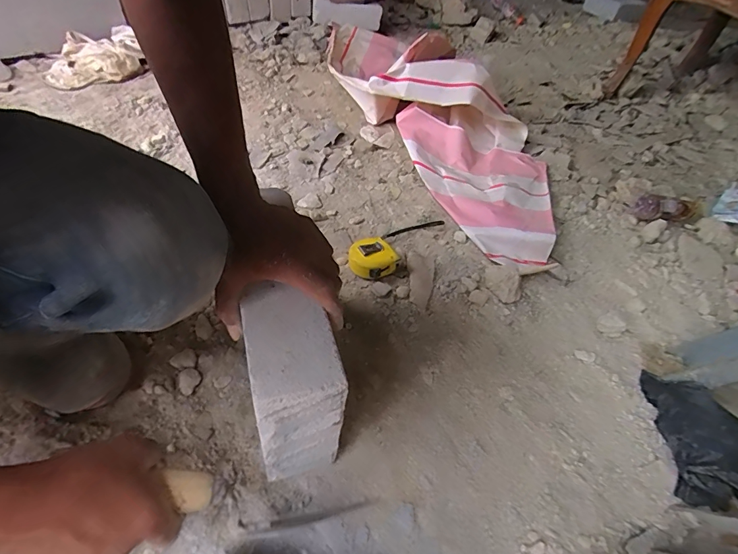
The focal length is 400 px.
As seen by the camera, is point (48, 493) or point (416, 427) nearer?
point (48, 493)

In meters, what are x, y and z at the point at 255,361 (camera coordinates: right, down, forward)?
(-0.093, 0.069, 0.328)

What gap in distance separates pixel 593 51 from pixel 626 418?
5.393ft

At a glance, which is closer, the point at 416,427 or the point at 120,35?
the point at 416,427

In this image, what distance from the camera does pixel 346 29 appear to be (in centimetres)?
140.0

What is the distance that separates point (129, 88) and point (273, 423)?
1.095m

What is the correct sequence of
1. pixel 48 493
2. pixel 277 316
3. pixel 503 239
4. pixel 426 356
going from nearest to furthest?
pixel 48 493 < pixel 277 316 < pixel 426 356 < pixel 503 239

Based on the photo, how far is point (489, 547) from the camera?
1.414 feet

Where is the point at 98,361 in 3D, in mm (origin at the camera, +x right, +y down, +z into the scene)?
(-328, 103, 483)

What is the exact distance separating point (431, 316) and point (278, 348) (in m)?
0.341

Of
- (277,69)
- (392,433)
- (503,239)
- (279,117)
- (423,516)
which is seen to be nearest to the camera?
(423,516)

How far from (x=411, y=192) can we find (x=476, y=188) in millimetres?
139

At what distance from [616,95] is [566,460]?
1.179m

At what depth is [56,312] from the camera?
0.245 metres

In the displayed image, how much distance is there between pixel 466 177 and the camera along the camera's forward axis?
87.8 cm

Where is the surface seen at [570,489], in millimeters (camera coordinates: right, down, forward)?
(240, 253, 475)

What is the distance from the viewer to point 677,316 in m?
0.663

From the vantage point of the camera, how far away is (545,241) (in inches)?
27.48

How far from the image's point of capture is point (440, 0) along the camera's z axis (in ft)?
5.719

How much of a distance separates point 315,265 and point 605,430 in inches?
17.64

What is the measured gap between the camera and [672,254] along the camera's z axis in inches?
29.81

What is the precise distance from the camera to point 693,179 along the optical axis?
94.8cm

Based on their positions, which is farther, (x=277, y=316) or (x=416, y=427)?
(x=416, y=427)
